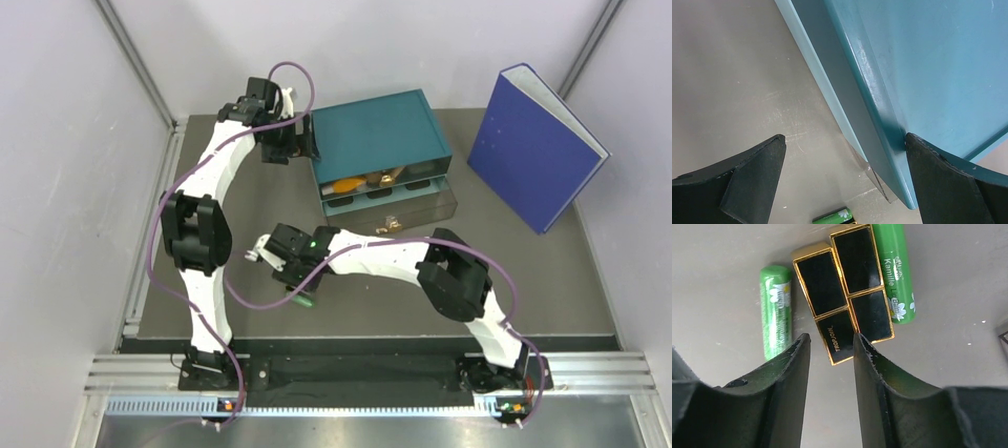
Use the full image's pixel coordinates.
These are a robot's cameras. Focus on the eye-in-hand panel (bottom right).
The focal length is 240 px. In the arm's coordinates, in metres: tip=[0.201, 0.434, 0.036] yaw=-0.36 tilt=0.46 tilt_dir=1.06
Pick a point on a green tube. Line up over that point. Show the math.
Green tube: at (776, 310)
Spot straight below the gripper: (831, 338)
Error right in the image ≈ -0.033 m
Error up in the image ≈ 0.017 m
Image right, in the arm's axes = (cos(yaw), sin(yaw)) = (cos(-0.36), sin(-0.36)) = (0.936, -0.352)
Image up, in the arm's axes = (-sin(yaw), cos(yaw)) = (0.352, 0.936)
Move = error right × image right + error up × image up = -0.033 × (0.936, -0.352) + 0.017 × (0.352, 0.936) = (-0.025, 0.028) m
Target = tip + move = (0.201, 0.434) + (-0.025, 0.028) = (0.176, 0.462) m
Length of the move = √((-0.025)² + 0.028²) = 0.038 m
Lined up to begin with (within 0.02 m)? 0.038 ≥ 0.02, so no
